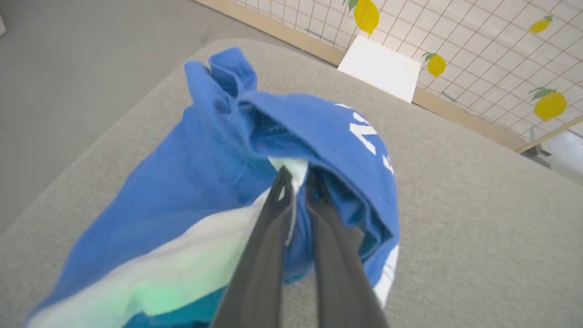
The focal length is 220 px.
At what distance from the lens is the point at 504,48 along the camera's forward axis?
0.595 meters

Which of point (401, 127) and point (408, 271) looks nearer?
point (408, 271)

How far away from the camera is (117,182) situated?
0.540 ft

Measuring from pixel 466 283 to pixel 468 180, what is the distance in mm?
87

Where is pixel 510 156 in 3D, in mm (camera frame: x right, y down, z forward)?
(222, 2, 216)

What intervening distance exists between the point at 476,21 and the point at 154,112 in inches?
31.15

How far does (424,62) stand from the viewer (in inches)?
27.99

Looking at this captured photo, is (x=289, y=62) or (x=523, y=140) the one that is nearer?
(x=289, y=62)

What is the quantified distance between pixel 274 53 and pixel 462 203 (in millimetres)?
235

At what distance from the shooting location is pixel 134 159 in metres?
0.174

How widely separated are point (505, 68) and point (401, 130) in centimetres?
72.1

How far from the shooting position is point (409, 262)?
5.96 inches

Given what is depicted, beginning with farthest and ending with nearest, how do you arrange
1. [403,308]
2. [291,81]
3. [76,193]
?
1. [291,81]
2. [76,193]
3. [403,308]

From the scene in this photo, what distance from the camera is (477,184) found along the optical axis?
0.624 feet

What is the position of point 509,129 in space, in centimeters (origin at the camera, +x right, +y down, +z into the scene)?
(75.9, -9.0, 74.0)

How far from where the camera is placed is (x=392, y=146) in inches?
7.83

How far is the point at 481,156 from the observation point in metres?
0.209
